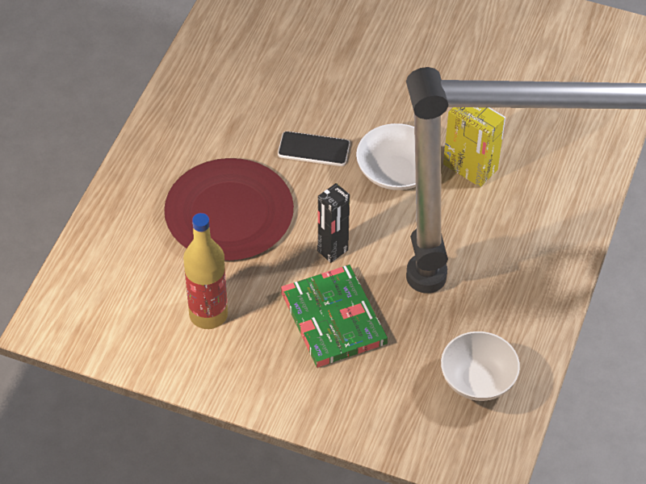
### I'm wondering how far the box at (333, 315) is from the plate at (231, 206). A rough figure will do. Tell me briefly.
Roughly 35 centimetres in a straight line.

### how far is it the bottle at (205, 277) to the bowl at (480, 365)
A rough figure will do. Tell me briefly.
Just about 55 centimetres.

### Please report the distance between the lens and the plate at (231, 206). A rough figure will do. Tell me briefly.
About 346 centimetres from the camera.

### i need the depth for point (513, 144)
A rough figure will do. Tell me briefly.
Maybe 357 centimetres.

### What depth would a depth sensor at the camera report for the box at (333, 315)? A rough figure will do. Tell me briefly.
The box at (333, 315) sits about 328 centimetres away.

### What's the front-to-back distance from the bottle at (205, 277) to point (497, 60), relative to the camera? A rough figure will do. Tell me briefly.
by 57 centimetres

